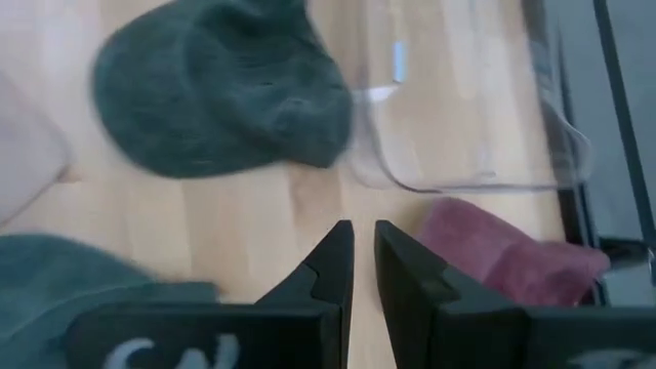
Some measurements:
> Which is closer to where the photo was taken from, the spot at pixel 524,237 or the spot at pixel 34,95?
spot at pixel 34,95
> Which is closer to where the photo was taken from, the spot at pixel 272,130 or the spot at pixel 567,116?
spot at pixel 272,130
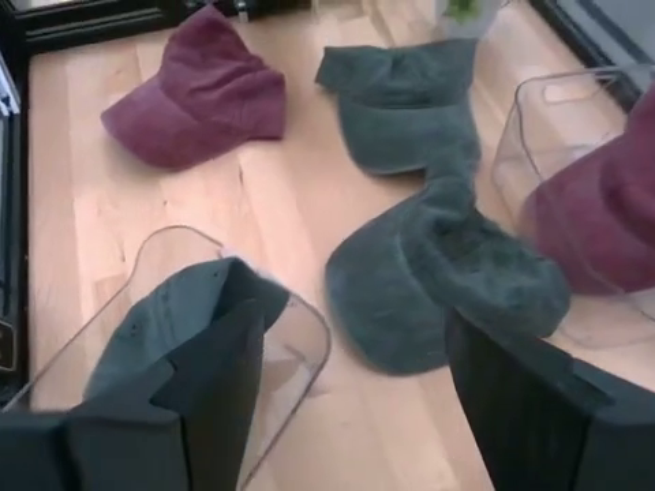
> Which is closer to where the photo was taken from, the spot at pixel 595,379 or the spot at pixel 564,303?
spot at pixel 595,379
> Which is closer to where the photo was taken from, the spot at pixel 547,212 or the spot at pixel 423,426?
spot at pixel 423,426
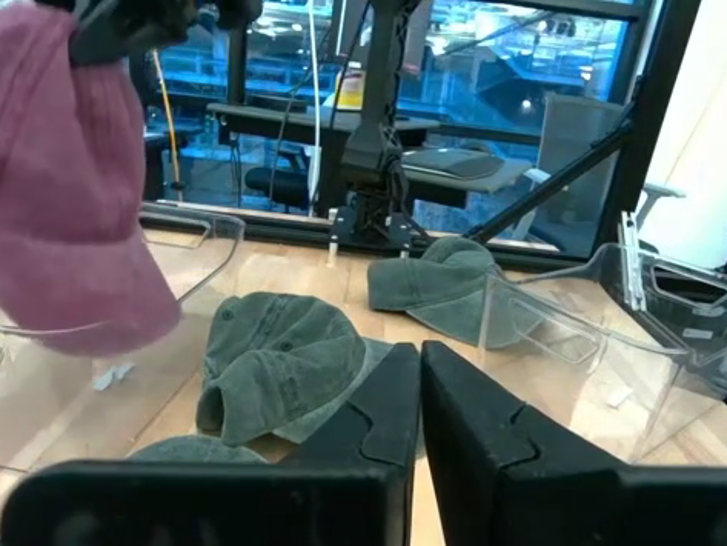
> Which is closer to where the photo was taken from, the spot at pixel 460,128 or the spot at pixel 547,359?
spot at pixel 547,359
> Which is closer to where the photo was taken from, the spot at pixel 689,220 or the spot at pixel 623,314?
spot at pixel 623,314
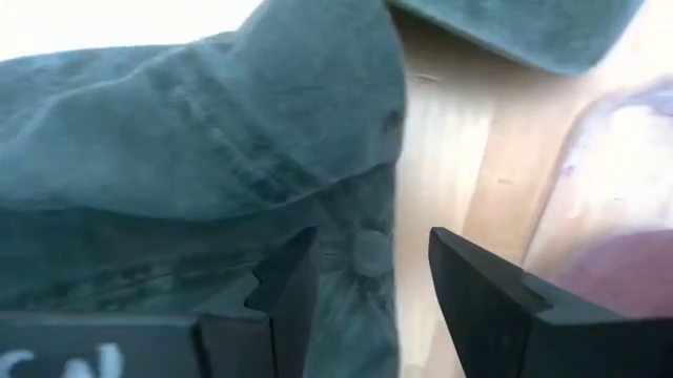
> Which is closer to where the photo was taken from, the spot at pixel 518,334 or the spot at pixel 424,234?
spot at pixel 518,334
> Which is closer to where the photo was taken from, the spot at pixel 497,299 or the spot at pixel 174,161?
spot at pixel 497,299
